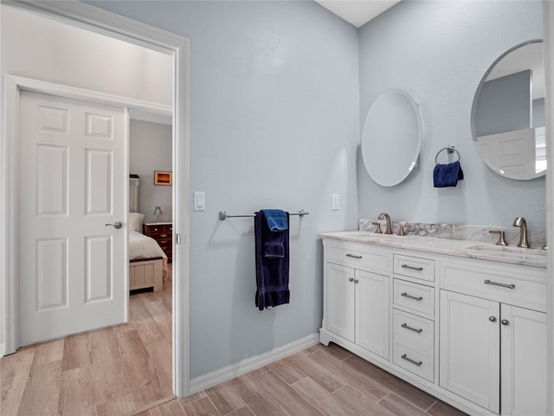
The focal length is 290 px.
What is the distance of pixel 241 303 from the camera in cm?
200

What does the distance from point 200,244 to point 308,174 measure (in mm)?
1046

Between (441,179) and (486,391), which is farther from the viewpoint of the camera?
(441,179)

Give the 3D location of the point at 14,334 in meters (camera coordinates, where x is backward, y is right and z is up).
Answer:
(-2.22, -2.02, -0.97)

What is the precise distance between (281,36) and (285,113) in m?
0.57

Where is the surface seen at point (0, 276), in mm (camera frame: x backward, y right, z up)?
(-2150, -2063, -507)

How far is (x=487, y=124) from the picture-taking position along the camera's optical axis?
6.20ft

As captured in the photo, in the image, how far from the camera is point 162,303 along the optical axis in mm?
3346

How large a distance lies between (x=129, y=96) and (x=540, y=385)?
3501mm

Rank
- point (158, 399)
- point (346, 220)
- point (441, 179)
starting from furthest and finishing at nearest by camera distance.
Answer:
point (346, 220), point (441, 179), point (158, 399)

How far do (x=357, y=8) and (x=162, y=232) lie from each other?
4.54 metres

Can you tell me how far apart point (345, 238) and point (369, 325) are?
2.04ft

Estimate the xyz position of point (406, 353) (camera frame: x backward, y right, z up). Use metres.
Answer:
(-1.81, 0.81, -0.91)

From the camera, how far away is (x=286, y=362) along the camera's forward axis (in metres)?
2.12

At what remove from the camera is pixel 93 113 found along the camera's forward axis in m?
2.65

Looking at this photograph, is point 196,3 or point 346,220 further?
point 346,220

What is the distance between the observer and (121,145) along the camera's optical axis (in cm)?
281

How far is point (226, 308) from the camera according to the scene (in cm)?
193

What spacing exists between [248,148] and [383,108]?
1.29 meters

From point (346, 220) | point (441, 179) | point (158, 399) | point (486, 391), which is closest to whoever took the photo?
point (486, 391)

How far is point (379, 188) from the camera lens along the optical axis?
101 inches

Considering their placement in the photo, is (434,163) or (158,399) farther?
(434,163)

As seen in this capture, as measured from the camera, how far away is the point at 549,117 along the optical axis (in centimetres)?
111
